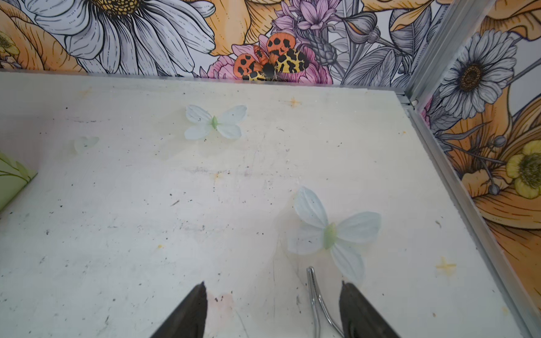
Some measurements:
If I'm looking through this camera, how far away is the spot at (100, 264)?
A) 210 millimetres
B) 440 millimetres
A
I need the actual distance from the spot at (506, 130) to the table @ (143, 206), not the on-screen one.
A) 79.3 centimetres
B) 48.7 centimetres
B
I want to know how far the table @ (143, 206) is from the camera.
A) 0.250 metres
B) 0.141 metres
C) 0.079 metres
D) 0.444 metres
A
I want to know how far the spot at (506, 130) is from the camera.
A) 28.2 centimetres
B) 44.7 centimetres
A
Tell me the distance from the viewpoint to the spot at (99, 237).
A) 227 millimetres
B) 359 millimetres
A
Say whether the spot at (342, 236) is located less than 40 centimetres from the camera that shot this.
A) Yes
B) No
A
